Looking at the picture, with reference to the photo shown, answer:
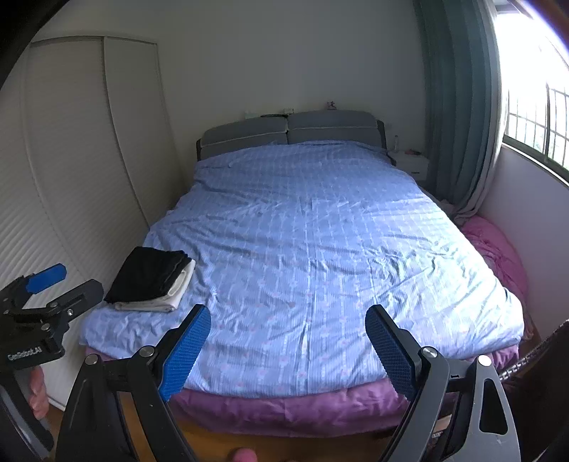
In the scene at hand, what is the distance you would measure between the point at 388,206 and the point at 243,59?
2009mm

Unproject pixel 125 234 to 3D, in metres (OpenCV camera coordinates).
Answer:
(-1.357, -0.067, 1.451)

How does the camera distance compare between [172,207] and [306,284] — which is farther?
[172,207]

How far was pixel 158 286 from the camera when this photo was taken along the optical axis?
0.62 meters

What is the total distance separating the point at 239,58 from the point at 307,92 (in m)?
0.81

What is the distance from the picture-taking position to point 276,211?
1.06m

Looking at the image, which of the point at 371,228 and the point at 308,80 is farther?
the point at 308,80

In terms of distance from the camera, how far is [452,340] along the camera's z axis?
1.429 ft

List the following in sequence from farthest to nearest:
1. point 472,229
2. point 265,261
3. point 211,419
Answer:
point 472,229, point 265,261, point 211,419

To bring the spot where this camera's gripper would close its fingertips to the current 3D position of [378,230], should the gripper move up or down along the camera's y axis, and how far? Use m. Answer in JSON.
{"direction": "up", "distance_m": 0.086}

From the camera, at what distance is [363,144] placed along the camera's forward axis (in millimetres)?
1761

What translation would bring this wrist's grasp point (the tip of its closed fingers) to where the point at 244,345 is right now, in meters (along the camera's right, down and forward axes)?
(-0.120, 0.239, 0.402)

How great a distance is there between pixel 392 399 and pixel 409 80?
2.57m

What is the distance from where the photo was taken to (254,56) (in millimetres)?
1588

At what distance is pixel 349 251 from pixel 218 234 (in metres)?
0.57

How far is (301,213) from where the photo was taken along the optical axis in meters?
1.02

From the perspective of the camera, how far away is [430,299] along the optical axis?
1.883ft

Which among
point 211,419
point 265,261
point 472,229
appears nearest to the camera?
point 211,419

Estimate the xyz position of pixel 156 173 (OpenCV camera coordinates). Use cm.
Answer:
(-134.1, -69.5, 186.2)

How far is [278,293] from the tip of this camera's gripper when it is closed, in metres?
0.55

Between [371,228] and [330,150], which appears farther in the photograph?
[330,150]

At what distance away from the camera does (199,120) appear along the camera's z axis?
200.2 centimetres

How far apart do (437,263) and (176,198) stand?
2485 millimetres

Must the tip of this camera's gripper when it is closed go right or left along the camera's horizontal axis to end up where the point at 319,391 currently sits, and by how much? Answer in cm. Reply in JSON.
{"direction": "right", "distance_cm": 7.1}

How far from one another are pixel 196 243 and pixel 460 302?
1.05m

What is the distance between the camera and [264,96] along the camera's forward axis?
1854 mm

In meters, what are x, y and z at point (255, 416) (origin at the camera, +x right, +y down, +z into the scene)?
(-0.087, 0.455, 0.434)
